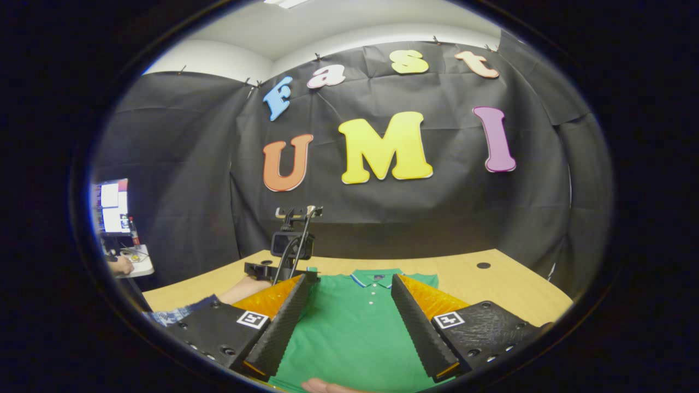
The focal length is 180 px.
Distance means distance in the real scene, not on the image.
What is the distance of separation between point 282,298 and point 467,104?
870 millimetres

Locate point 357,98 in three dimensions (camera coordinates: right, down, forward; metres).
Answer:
(0.034, -0.544, 0.687)

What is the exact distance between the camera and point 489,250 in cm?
54.1

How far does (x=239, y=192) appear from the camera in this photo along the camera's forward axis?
86.9 cm

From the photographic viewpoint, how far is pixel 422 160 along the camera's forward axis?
0.590m

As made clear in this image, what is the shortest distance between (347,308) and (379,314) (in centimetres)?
8.1

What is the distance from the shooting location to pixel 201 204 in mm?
679

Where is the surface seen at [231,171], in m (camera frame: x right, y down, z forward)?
(-0.727, -0.208, 0.877)

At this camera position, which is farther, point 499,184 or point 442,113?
point 442,113

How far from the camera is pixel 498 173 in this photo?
0.478 m

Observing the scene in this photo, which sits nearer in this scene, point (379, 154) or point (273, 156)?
point (379, 154)

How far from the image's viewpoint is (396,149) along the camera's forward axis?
0.623m

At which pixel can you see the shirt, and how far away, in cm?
(355, 321), 30.3 cm

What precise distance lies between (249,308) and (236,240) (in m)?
1.008

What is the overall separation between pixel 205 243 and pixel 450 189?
3.830ft

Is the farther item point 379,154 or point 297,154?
point 297,154

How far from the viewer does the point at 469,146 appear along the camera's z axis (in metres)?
0.515

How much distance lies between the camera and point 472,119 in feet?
1.638
